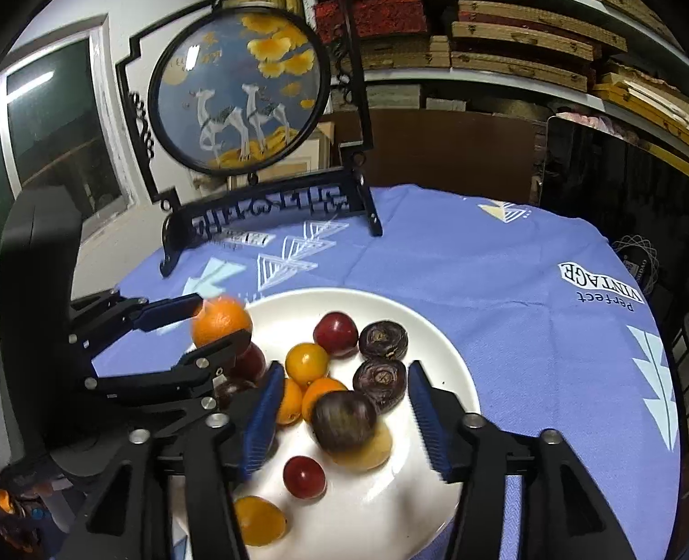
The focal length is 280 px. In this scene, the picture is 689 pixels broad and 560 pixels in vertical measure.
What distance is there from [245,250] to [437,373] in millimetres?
354

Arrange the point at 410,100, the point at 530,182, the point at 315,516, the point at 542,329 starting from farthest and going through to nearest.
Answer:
the point at 410,100 → the point at 530,182 → the point at 542,329 → the point at 315,516

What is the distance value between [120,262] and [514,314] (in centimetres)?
147.7

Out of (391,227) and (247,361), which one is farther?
(391,227)

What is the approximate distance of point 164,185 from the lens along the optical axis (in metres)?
1.142

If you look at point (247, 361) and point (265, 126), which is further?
point (265, 126)

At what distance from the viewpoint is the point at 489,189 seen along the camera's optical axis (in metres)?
0.933

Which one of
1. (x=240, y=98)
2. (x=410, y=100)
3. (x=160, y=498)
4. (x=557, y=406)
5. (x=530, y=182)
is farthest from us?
(x=410, y=100)

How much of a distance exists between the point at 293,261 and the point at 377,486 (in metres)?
0.312

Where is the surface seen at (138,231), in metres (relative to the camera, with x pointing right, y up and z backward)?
(-1.005, 0.255, -1.079)

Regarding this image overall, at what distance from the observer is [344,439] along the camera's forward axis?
0.136 metres

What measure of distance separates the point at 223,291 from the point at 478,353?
1.056 ft

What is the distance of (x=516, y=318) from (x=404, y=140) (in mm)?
965

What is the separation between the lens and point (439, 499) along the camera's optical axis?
123mm

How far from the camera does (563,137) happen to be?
0.618 m

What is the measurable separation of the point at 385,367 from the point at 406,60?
3.592 feet

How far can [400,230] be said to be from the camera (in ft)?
1.408

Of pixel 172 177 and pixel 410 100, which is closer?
pixel 410 100

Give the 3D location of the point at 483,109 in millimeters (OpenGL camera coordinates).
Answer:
(529, 663, -830)

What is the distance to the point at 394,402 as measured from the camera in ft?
0.628

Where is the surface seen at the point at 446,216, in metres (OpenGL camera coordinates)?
(0.174, 0.110, -0.448)

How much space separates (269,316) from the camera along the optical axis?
0.888 ft

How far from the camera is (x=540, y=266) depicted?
1.005 feet
